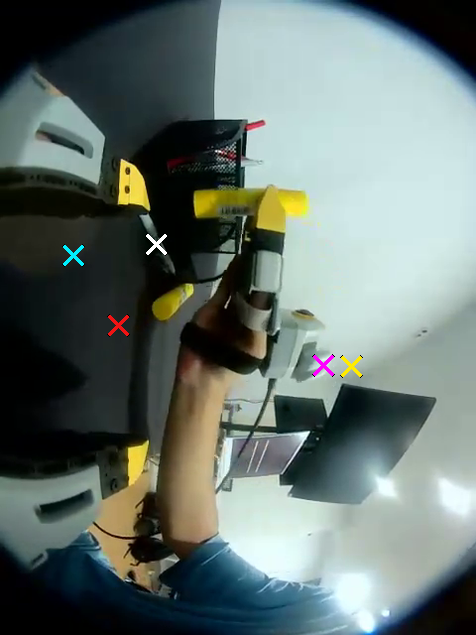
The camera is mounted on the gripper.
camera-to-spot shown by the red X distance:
0.181 meters.
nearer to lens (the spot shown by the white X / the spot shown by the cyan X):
The spot shown by the cyan X.
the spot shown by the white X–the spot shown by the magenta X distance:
0.236 meters.
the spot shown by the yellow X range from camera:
1.749 meters.
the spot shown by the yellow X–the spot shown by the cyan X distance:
2.087 meters.
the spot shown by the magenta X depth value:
0.199 meters.
